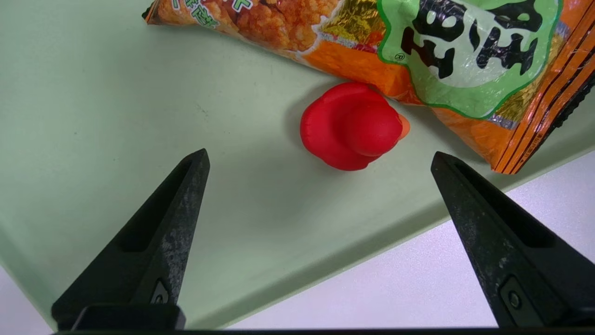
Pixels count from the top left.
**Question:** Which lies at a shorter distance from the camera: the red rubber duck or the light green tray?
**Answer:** The red rubber duck.

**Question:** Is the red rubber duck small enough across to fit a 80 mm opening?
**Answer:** Yes.

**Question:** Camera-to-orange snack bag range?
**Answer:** 117 mm.

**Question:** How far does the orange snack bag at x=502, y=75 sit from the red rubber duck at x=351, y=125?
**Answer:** 63 mm.

